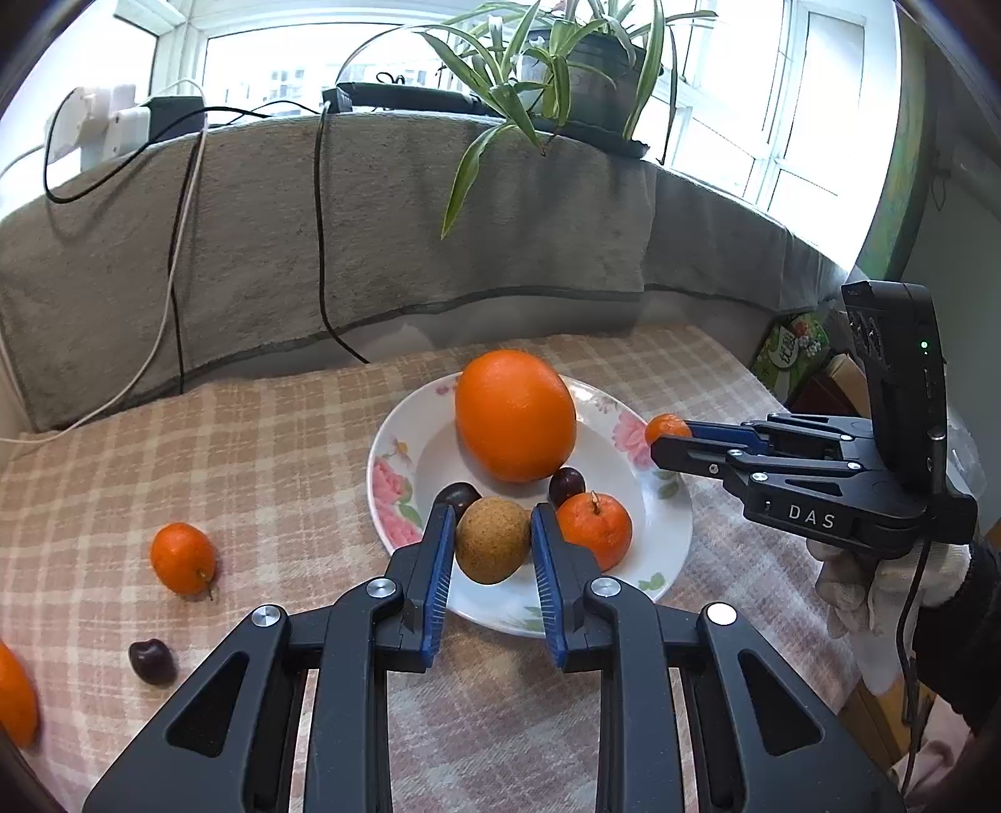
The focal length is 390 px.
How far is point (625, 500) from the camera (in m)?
0.218
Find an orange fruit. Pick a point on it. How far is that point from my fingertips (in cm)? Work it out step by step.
Where the fingertips would meet: pixel (493, 516), depth ≈ 13.1 cm
Orange fruit: pixel (516, 416), depth ≈ 19.2 cm
Forward = object depth − fingertip depth = 19.2 − 13.1 = 6.1 cm
Right of the fingertips ≈ 1.1 cm
Down from the fingertips ≈ -3.5 cm
Distance = √(forward² + right² + down²) = √(6.1² + 1.1² + (-3.5)²) = 7.1 cm
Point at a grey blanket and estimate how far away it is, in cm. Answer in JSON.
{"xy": [579, 221], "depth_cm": 30.9}
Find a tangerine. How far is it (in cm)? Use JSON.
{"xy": [182, 557], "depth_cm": 12.8}
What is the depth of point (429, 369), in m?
0.305
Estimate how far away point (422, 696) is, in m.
0.133
